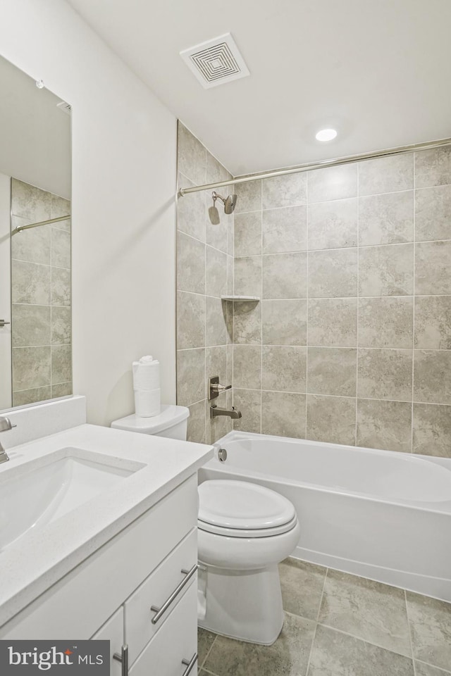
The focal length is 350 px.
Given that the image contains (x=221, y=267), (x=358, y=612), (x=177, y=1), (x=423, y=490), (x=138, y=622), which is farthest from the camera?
(x=221, y=267)

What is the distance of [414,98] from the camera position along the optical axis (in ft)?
5.91

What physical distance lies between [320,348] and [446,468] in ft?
3.38

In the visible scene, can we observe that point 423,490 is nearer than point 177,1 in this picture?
No

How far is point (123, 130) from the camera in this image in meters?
1.58

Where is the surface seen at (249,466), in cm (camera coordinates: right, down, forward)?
(17, 91, 251)

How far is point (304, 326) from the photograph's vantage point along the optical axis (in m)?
2.53

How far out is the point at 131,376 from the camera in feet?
5.36

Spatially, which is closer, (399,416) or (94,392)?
(94,392)

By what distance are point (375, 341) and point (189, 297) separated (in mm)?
1263

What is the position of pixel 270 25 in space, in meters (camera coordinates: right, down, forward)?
(0.17, -1.22, 1.38)

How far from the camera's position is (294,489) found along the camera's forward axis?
186 cm

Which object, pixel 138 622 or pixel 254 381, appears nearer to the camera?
pixel 138 622

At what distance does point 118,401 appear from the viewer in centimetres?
154

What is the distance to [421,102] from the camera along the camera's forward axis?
6.02 ft

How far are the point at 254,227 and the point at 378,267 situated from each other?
93cm

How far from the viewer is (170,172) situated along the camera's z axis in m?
1.94

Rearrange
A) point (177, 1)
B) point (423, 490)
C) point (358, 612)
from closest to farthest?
point (177, 1) < point (358, 612) < point (423, 490)

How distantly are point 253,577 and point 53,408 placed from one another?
104 centimetres

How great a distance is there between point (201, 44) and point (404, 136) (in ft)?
4.55

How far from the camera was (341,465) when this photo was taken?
237cm

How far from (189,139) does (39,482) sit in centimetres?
199

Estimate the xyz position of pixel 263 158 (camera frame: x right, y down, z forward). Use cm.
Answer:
(27, -126, 248)
